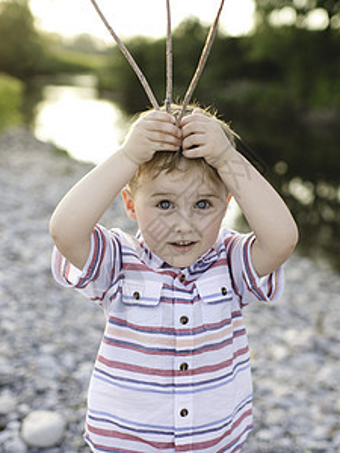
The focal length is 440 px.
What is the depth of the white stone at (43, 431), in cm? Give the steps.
Opposite edges: (20, 428), (65, 428)
Physical span ≈ 28.0 cm
Span in pixels = 65 − 20 = 45 px
Distance from the camera = focal length × physical span / span in pixels = 440 × 28.0 / 45 = 273.8 cm
